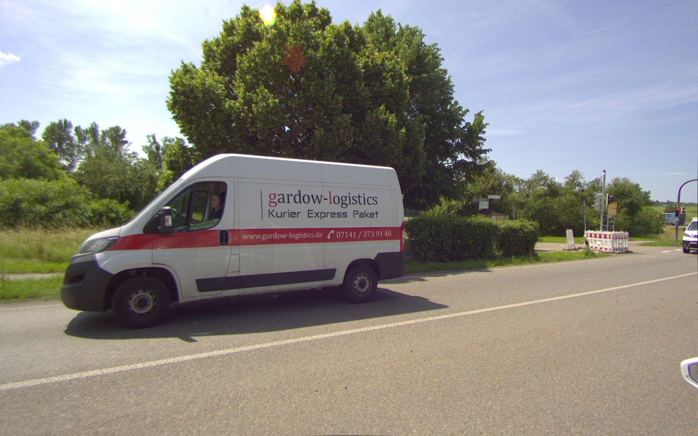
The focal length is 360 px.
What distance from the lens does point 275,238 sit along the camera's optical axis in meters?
5.68

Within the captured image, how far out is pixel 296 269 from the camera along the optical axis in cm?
579

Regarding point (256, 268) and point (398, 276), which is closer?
point (256, 268)

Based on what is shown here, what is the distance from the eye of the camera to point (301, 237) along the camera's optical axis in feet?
19.4

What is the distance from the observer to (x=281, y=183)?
5.79 metres

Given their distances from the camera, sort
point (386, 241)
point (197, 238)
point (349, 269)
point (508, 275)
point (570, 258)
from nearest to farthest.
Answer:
point (197, 238) < point (349, 269) < point (386, 241) < point (508, 275) < point (570, 258)

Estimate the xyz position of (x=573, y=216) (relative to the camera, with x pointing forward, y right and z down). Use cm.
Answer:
(3894, 2408, -50)

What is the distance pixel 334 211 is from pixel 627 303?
5.51 meters

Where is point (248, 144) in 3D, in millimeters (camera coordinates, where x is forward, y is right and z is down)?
(11750, -3402, -2398)

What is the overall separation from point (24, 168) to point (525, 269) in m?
23.7

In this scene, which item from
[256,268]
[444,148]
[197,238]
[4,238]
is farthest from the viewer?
[444,148]

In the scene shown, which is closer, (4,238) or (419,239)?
(419,239)

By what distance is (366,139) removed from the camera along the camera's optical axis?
475 inches

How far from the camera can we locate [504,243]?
15180mm

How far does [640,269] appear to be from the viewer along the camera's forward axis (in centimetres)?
1140

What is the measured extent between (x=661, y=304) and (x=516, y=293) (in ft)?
7.87

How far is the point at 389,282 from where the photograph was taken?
22.4 feet

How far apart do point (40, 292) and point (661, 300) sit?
38.3 ft

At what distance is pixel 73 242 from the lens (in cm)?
1204

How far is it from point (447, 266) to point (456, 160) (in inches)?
542

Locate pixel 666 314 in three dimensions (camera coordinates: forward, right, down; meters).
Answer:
(5.82, 5.12, 1.47)

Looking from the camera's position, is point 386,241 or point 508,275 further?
point 508,275

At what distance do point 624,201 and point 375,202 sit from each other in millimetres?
54623
